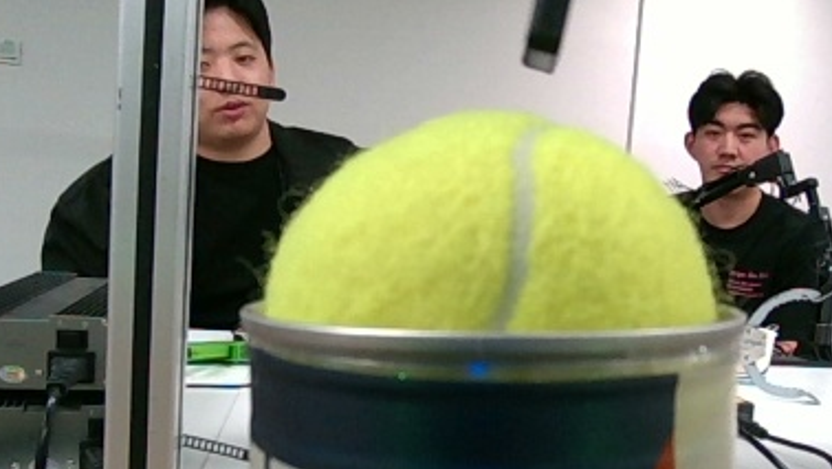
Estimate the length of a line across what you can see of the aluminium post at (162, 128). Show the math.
Physical span: about 4.2 cm
Endpoints: (116, 127), (193, 130)
Apparent span = sqrt((193 - 116)^2 + (130 - 127)^2) = 77 px
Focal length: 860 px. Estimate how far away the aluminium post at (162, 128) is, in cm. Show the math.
Depth = focal length * physical span / apparent span = 860 * 4.2 / 77 = 46.9 cm
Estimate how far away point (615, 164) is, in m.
0.114
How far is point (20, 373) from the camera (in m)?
0.596
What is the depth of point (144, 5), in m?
0.482
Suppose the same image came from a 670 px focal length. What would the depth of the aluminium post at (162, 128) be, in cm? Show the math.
Depth = focal length * physical span / apparent span = 670 * 4.2 / 77 = 36.5 cm
